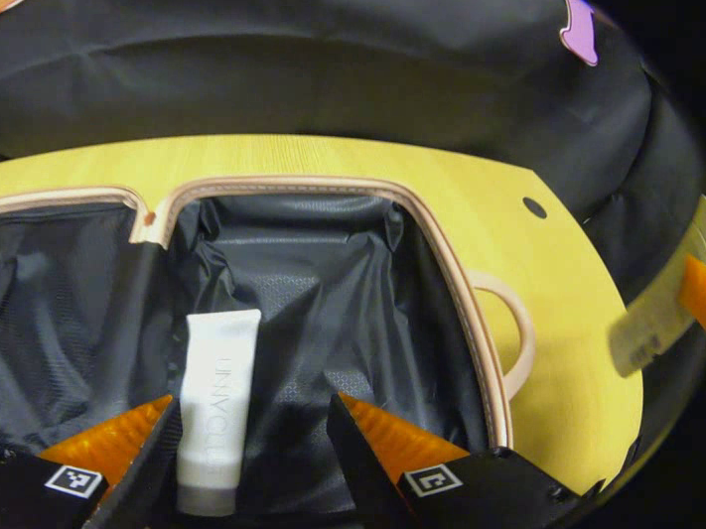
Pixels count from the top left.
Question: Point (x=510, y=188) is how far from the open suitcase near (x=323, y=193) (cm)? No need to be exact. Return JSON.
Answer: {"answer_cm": 42}

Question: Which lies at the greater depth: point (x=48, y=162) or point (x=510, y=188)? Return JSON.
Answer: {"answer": "point (x=510, y=188)"}

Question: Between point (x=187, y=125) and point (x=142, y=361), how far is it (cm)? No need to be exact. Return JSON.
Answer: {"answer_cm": 37}

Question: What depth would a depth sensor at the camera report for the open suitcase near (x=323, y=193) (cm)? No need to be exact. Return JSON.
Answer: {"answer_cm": 27}

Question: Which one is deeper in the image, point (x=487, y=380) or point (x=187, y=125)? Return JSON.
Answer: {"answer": "point (x=187, y=125)"}

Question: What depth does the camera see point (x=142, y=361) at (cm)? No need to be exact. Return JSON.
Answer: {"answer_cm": 13}

